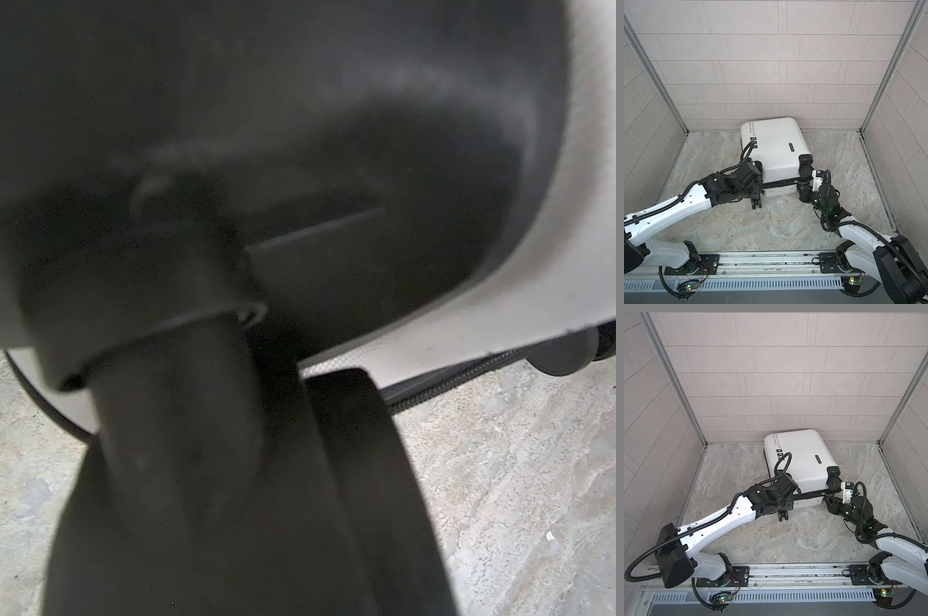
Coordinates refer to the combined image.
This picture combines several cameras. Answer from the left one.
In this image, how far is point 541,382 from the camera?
0.329 m

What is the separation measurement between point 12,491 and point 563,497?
358mm

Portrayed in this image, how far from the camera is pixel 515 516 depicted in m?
0.312

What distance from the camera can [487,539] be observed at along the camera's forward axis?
304 mm

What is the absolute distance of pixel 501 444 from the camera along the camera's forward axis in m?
0.315

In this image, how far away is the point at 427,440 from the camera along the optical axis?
29.9 centimetres

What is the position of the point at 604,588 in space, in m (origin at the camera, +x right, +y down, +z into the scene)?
(0.215, 0.191, 0.326)

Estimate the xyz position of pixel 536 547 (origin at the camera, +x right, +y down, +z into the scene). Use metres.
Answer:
(0.159, 0.158, 0.314)

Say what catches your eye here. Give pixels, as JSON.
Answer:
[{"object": "double wheel", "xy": [209, 550]}]

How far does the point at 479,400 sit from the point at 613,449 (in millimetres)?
119

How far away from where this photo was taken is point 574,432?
0.332 metres

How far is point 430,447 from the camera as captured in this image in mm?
300

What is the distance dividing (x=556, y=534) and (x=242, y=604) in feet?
1.152

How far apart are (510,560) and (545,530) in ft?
0.111

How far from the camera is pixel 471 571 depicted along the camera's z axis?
29.9 centimetres
